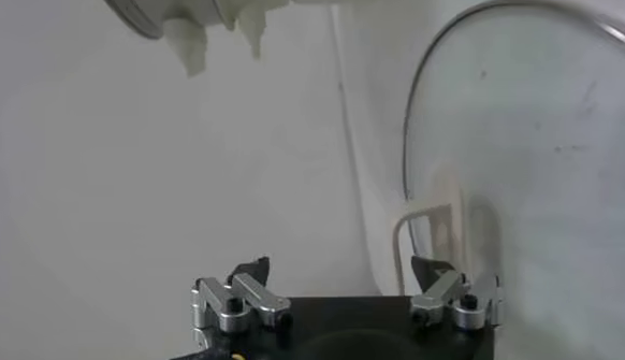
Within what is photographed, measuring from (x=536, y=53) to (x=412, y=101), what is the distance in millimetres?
151

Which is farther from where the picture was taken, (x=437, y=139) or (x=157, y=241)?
(x=157, y=241)

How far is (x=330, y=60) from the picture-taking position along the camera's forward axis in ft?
1.976

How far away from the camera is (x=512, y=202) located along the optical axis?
8.37 inches

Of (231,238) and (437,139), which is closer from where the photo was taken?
(437,139)

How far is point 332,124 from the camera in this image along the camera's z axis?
62.2cm

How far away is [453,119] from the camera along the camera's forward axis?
26.1cm

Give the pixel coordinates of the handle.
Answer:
(432,221)

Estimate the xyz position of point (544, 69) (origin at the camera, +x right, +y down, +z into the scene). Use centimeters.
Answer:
(11.6, -5.5, 17.3)

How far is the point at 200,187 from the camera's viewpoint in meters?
0.615

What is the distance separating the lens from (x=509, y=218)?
0.718 feet

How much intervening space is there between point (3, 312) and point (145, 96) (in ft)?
1.485

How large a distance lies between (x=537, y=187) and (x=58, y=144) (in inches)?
26.05

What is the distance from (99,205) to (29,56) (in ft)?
0.819

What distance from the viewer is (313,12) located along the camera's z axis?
1.922 feet

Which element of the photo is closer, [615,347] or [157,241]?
[615,347]

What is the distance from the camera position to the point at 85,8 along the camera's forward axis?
54.2 centimetres

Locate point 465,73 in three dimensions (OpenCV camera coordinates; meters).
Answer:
(0.103, -0.071, 0.235)
